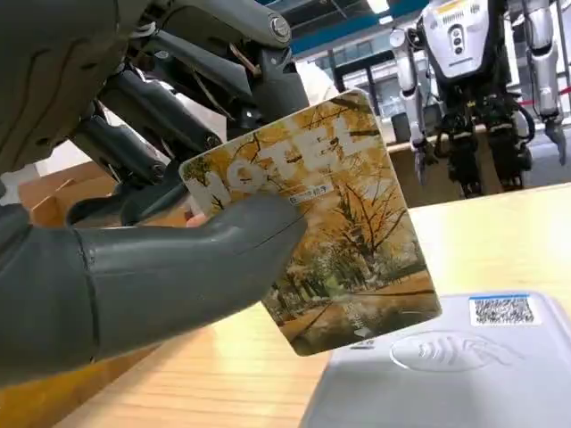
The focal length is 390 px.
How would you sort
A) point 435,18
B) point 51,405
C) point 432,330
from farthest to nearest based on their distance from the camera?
1. point 435,18
2. point 51,405
3. point 432,330

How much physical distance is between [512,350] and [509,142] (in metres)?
1.622

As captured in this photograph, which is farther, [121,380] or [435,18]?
[435,18]

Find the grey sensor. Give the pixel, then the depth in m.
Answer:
(471, 366), 0.116 m

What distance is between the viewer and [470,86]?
61.72 inches

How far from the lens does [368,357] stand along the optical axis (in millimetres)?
133

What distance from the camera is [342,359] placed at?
0.453 ft

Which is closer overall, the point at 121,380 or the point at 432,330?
the point at 432,330

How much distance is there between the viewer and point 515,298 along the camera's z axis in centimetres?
14.8

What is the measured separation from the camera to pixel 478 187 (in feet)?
5.503

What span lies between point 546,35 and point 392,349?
1.713 meters

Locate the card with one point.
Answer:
(319, 224)

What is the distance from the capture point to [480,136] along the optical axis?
5.205ft

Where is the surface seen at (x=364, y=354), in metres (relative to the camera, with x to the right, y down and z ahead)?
(0.028, 0.050, 0.136)

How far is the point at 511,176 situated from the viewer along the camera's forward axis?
1.527 meters

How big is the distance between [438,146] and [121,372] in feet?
5.655

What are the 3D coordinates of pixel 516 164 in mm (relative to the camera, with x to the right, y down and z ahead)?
(893, -191, 1501)

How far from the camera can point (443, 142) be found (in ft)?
5.636

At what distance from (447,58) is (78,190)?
157.7cm
